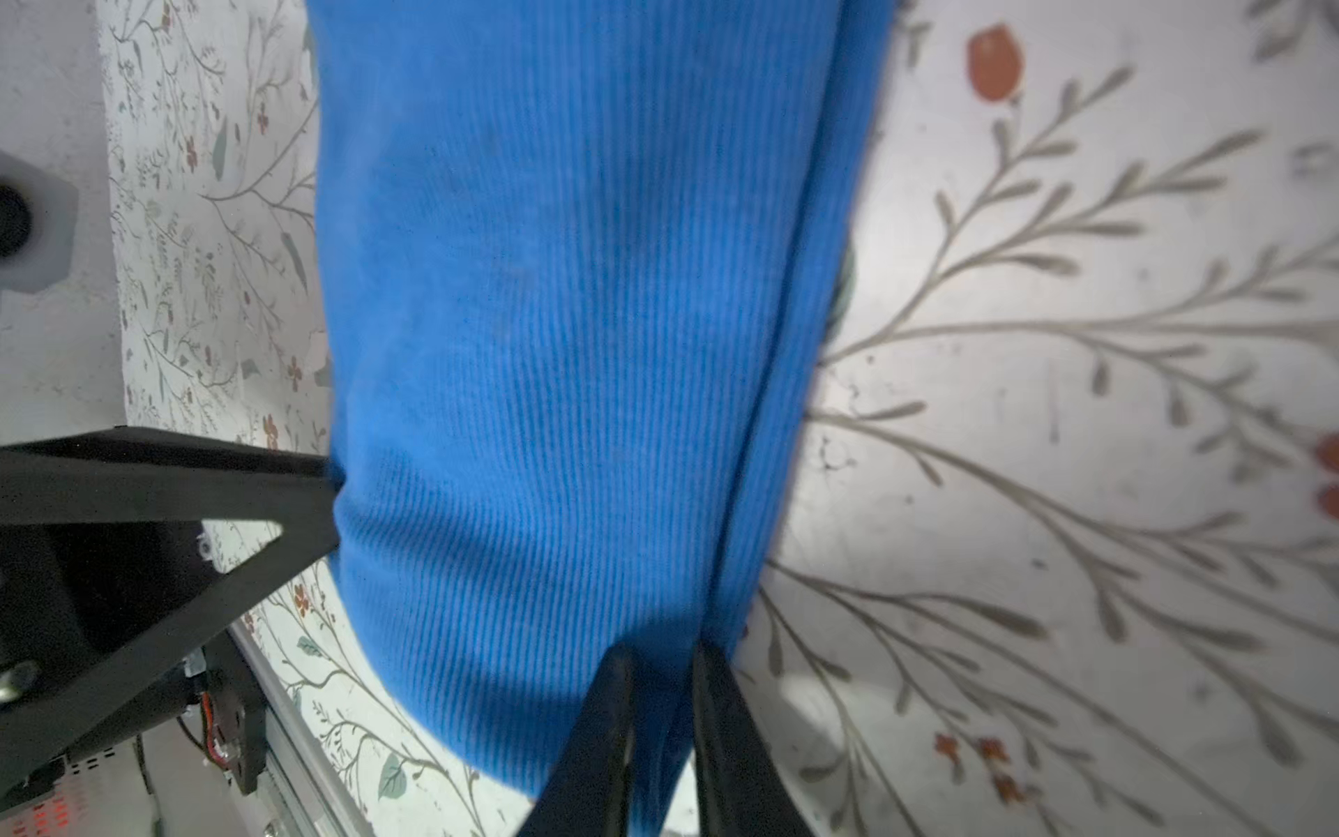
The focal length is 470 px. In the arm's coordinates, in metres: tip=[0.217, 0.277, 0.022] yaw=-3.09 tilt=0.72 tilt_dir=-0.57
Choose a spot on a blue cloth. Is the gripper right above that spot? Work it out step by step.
Blue cloth: at (588, 178)
Going straight down, the gripper lands at: (660, 674)
Error right in the picture: about -0.002 m
Error up in the picture: about 0.085 m
Picture right, in the arm's axes = (cos(yaw), sin(yaw)) = (cos(-3.09), sin(-3.09)) = (-0.999, -0.052)
Picture up, in the arm's axes = (-sin(yaw), cos(yaw)) = (0.052, -0.999)
Move = error right * picture right + error up * picture up = -0.002 * (-0.999, -0.052) + 0.085 * (0.052, -0.999) = (0.006, -0.085) m
New position = tip + move = (0.217, 0.277) + (0.006, -0.085) = (0.223, 0.192) m
Length of the move = sqrt(0.006^2 + (-0.085)^2) = 0.085 m
Lined up (within 0.02 m)? 0.085 >= 0.02, so no
